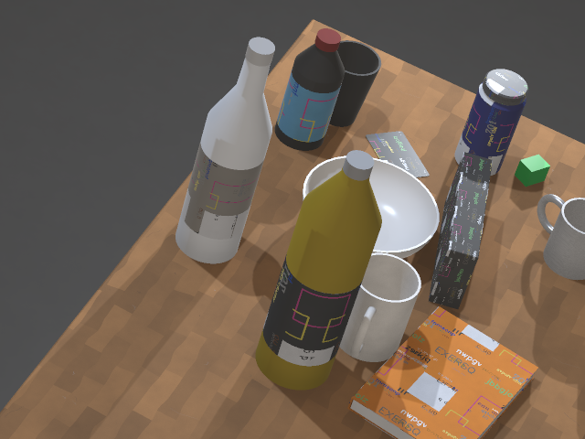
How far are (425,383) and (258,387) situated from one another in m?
0.193

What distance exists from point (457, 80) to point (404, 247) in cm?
189.8

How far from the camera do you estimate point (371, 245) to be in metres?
2.446

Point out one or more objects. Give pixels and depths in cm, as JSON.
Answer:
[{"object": "bottle", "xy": [321, 277], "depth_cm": 245.5}, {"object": "mug", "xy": [565, 237], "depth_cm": 278.5}]

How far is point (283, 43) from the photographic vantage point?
459.2cm

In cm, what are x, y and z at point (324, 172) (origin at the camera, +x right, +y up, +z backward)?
(4.0, 5.8, -280.1)

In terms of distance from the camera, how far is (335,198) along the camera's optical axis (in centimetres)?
241.1

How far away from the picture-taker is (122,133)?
14.039 feet

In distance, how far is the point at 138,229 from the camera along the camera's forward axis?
13.443 feet

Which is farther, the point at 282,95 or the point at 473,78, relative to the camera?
the point at 473,78

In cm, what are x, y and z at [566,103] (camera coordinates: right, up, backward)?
(55.7, 23.5, -466.2)

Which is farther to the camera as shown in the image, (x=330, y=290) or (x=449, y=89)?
(x=449, y=89)

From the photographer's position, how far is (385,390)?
257.6 cm

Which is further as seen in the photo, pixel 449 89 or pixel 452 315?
pixel 449 89

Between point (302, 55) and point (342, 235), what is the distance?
0.459 m

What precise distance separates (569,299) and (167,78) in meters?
1.777

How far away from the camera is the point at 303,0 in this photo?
4713mm

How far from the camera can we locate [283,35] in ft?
15.131
